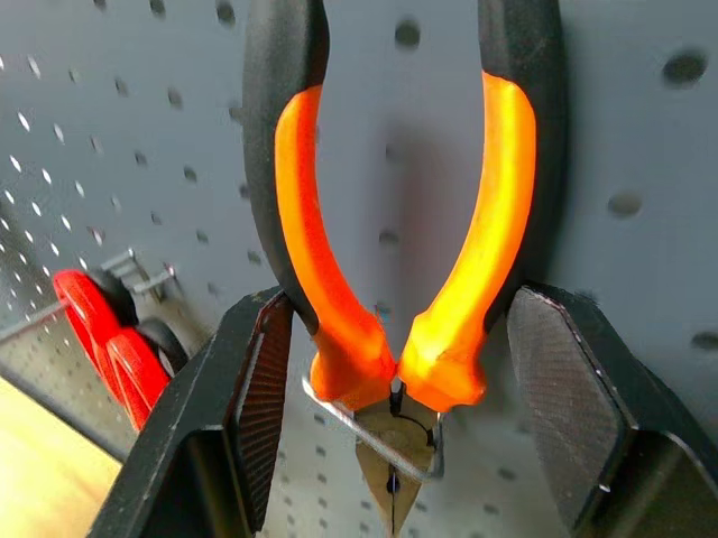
camera proximity point 622,220 vs point 187,411: point 187,411
camera depth of point 631,121: 8.0cm
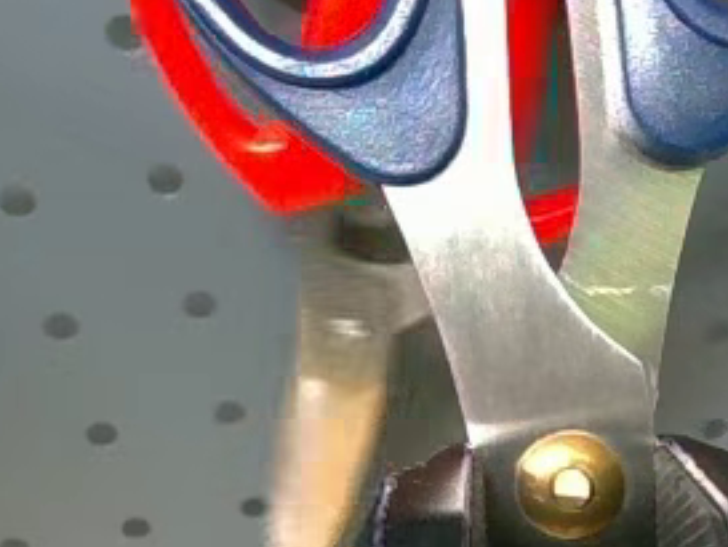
camera proximity point 718,380 vs point 646,230: point 646,230
camera depth of point 25,137: 17.4cm
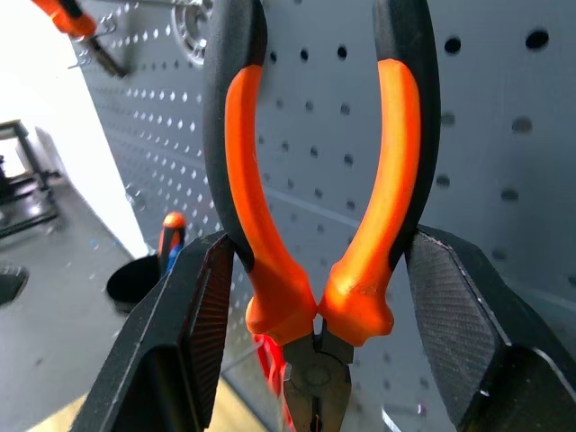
camera proximity point 481,418 vs point 127,28: point 481,418
camera depth of point 379,265: 8.6cm
